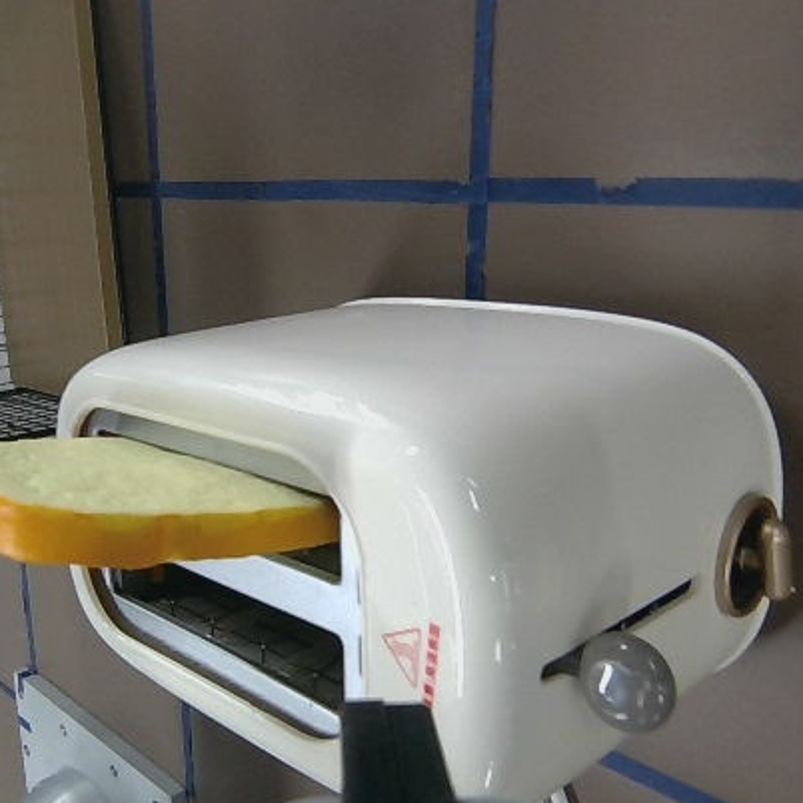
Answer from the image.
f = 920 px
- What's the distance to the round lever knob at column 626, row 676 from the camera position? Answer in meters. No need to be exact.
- Roughly 0.22 m from the viewpoint.
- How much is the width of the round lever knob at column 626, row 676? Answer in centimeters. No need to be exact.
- Around 2 cm across.
